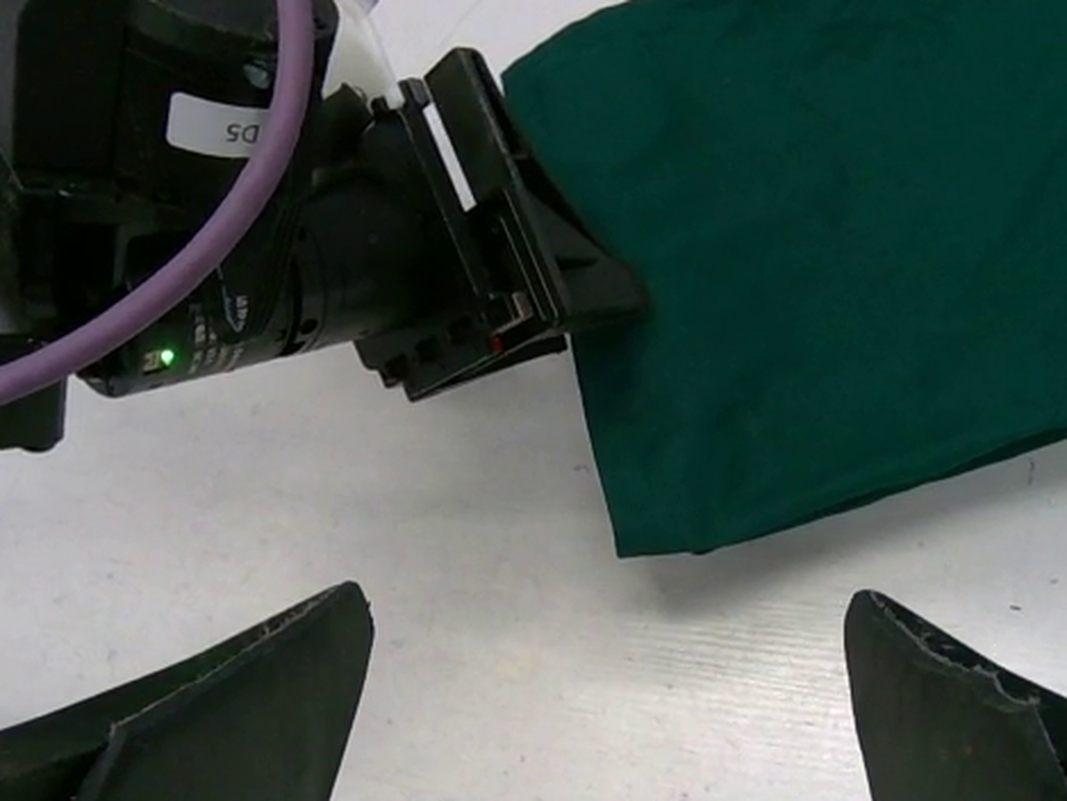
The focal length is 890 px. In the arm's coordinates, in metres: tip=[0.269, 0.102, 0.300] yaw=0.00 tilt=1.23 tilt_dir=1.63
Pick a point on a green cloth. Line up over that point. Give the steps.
Green cloth: at (952, 212)
Spot straight below the gripper: (722, 751)
Error right in the image ≈ 0.117 m
Error up in the image ≈ 0.237 m
Image right, in the arm's axes = (cos(yaw), sin(yaw)) = (cos(0.00), sin(0.00)) = (1.000, 0.000)
Image up, in the arm's axes = (-sin(yaw), cos(yaw)) = (0.000, 1.000)
Move = error right × image right + error up × image up = 0.117 × (1.000, 0.000) + 0.237 × (0.000, 1.000) = (0.117, 0.237) m
Goal = tip + move = (0.269, 0.102) + (0.117, 0.237) = (0.386, 0.339) m
Length of the move = √(0.117² + 0.237²) = 0.264 m
Lined up to begin with (within 0.02 m)? 0.264 ≥ 0.02, so no
